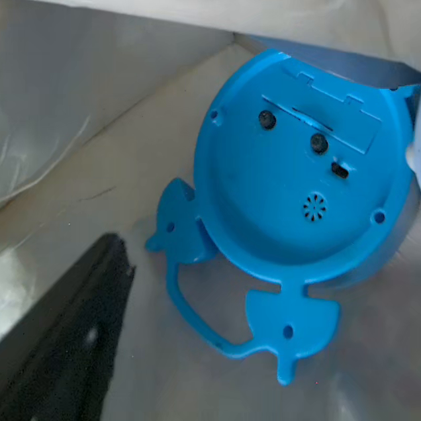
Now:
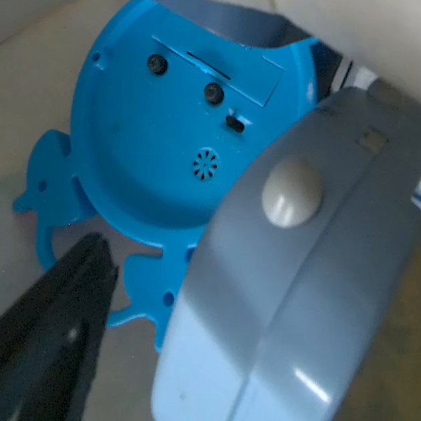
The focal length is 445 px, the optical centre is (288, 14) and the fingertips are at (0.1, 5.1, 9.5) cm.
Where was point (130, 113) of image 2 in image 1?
[245, 162]
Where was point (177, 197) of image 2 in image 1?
[291, 237]
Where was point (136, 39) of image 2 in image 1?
[247, 98]
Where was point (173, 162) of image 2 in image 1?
[285, 205]
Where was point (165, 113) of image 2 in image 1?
[276, 162]
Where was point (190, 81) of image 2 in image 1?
[296, 133]
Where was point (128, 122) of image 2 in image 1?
[243, 170]
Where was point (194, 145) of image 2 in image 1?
[303, 190]
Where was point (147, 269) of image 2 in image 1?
[266, 303]
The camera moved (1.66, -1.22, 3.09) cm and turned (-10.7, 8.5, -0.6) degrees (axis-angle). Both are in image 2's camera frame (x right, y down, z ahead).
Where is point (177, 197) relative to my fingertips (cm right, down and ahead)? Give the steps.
Match in image 1: (291, 237)
Lens distortion: small
Corrected for the turn = (291, 237) rotated by (10.7, -8.5, 0.6) degrees = (225, 142)
Parallax in y = 142 − 197 = -55 px
Pixels from centre = 142 − 14 = 128 px
Depth = (focal length × move down − pixels from centre × move ahead) ÷ parallax = (445 × (-1.22) − 128 × 3.09) ÷ (-55) = (-542.9 − 395.52) ÷ (-55) = -938.42 ÷ (-55) = 17.1 cm
Right of the camera ≈ -4.3 cm
Down from the camera ≈ 6.6 cm
Offset = (right, down, depth) − fingertips = (-4.3, 6.6, 17.1) − (0.1, 5.1, 9.5) = (-4.4, 1.5, 7.6) cm
Between the fingers? no
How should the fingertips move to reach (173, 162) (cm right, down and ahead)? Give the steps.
Match in image 1: (285, 205)
Lens distortion: small
Corrected for the turn = (285, 205) rotated by (10.7, -8.5, 0.6) degrees = (219, 114)
Parallax in y = 114 − 162 = -48 px
Pixels from centre = 114 − 14 = 100 px
Depth = (focal length × move down − pixels from centre × move ahead) ÷ parallax = (445 × (-1.22) − 100 × 3.09) ÷ (-48) = (-542.9 − 309) ÷ (-48) = -851.9 ÷ (-48) = 17.7 cm
Right of the camera ≈ -4.6 cm
Down from the camera ≈ 5.5 cm
Offset = (right, down, depth) − fingertips = (-4.6, 5.5, 17.7) − (0.1, 5.1, 9.5) = (-4.7, 0.4, 8.2) cm
Between the fingers? no
